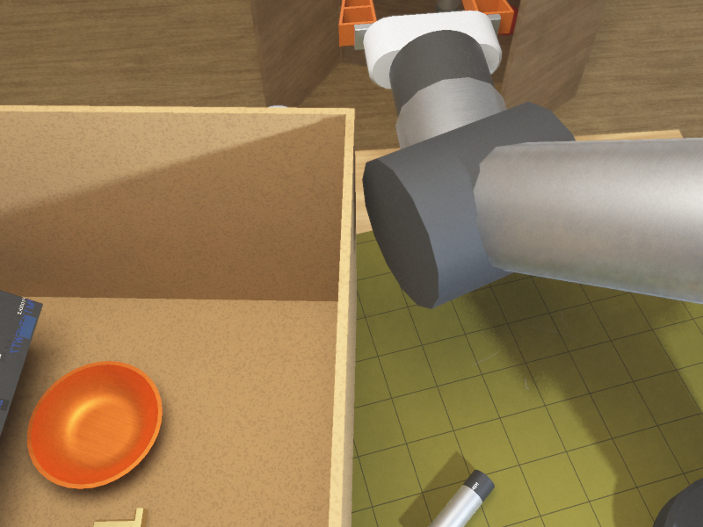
How do point column 438, row 180 and point column 90, row 389 compare, which is closer to the camera? Return JSON. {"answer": "point column 438, row 180"}
Depth to point column 160, row 212, please. Measure in inches. Return JSON. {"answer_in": 19}
Which of point column 5, row 366 and point column 76, row 270 is at the greater distance from the camera? Return JSON. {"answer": "point column 76, row 270"}
how far away is the bowl seen at column 94, row 424 from the camera in this shot
Measure in inches. Return JSON. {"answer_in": 20}
Distance of point column 202, row 429 from the lens in inches? Return JSON. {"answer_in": 20}
Give the depth of point column 219, row 280 relative to the camera. Measure in inches. Return JSON. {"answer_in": 22}
